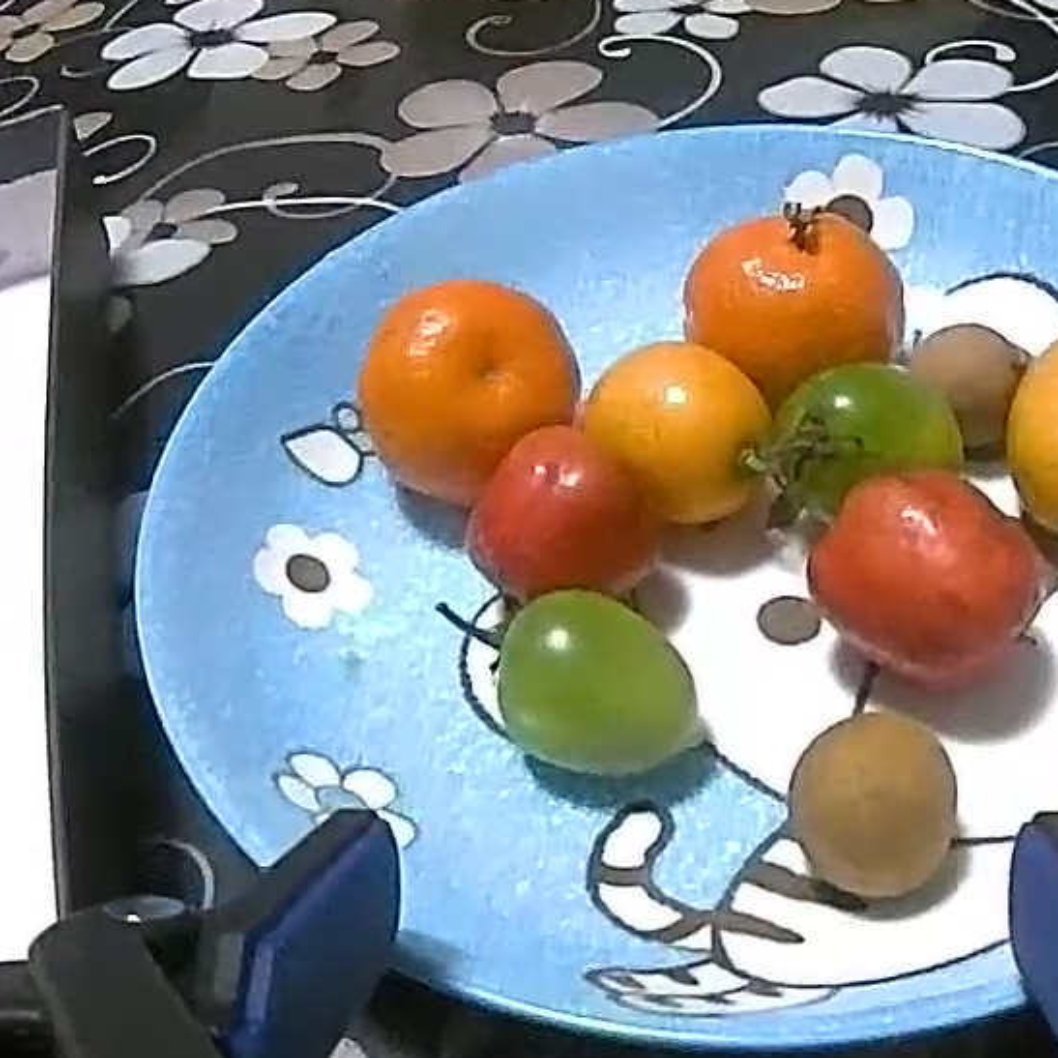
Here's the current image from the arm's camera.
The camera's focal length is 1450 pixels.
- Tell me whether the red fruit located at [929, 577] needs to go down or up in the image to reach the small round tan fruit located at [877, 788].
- Down
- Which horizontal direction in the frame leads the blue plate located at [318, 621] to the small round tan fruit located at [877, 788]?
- Right
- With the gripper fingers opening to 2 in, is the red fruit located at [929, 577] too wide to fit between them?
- No
